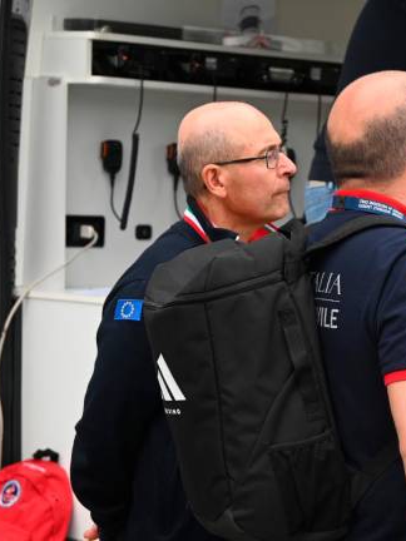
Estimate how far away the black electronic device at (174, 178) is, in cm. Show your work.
Edge pixels: (170, 143), (177, 214)
True size ≈ 31.1 cm
Size in pixels = √((177 - 170)² + (214 - 143)²) = 71 px
Focal length ≈ 1260 px
Depth = focal length · true size / size in pixels = 1260 · 31.1 / 71 = 551.9 cm
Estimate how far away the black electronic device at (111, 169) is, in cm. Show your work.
Edge pixels: (115, 139), (115, 219)
True size ≈ 33.3 cm
Size in pixels = 219 - 139 = 80 px
Depth = focal length · true size / size in pixels = 1260 · 33.3 / 80 = 524.5 cm
